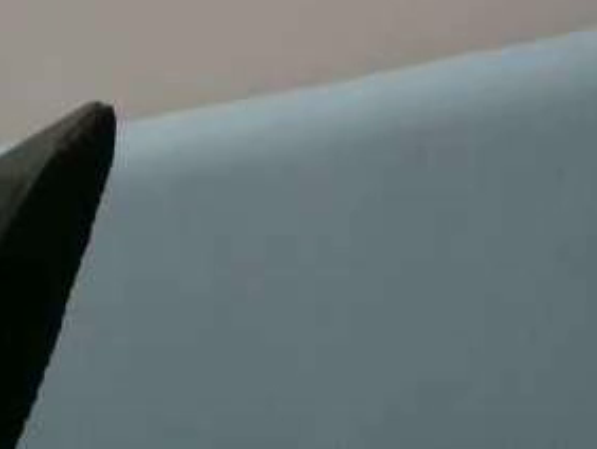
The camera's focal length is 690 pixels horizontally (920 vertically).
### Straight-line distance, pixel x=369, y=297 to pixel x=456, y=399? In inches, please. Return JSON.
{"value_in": 4.8}

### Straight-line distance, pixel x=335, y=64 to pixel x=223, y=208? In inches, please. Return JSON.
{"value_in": 7.6}

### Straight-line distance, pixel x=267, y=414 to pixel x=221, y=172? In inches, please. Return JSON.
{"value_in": 8.6}

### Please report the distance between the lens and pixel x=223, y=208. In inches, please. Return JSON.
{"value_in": 30.6}

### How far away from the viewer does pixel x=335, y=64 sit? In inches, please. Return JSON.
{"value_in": 32.7}

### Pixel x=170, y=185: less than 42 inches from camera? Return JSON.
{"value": true}

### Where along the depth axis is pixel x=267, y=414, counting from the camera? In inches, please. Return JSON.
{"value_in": 32.2}

